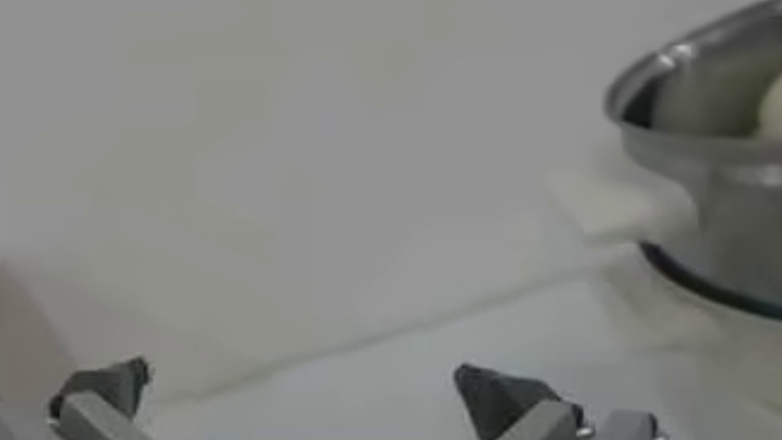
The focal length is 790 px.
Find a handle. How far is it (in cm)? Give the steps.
Location: (622, 204)
Edges: (575, 226), (660, 177)
Apparent span = √((660 − 575)² + (226 − 177)²) = 98 px
Actual span ≈ 4.3 cm
Distance = focal length × actual span / apparent span = 790 × 4.3 / 98 = 34.7 cm
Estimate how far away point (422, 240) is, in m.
0.70
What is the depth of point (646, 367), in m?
0.55
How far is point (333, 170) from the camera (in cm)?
69.1
